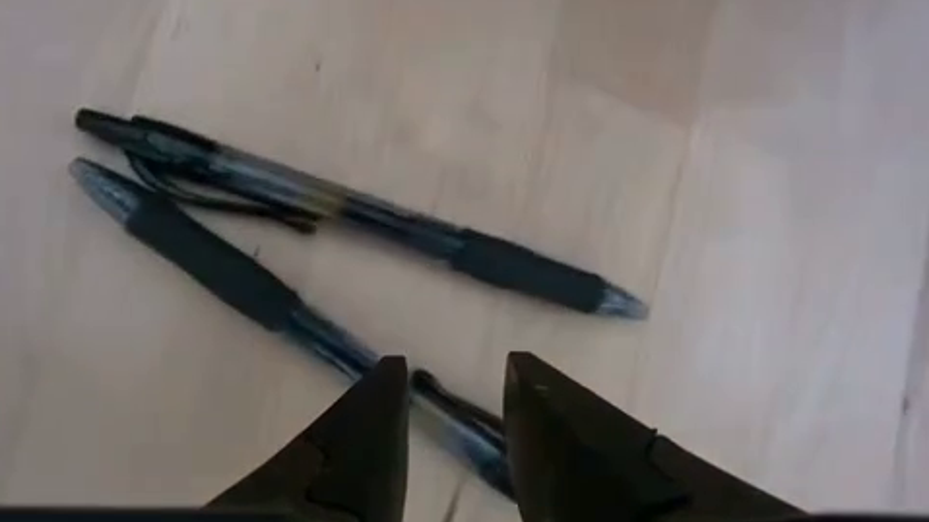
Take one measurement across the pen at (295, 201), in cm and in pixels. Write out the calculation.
True size ≈ 14.5 cm
Edges: (78, 127), (630, 317)
Size in pixels = √((630 - 78)² + (317 - 127)²) = 584 px
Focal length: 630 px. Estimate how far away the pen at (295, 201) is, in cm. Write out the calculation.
Depth = focal length · true size / size in pixels = 630 · 14.5 / 584 = 15.6 cm
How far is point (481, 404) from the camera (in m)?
0.160
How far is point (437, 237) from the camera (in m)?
0.154
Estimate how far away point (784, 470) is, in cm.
18.6
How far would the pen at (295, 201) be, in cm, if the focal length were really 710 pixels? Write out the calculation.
Depth = focal length · true size / size in pixels = 710 · 14.5 / 584 = 17.6 cm
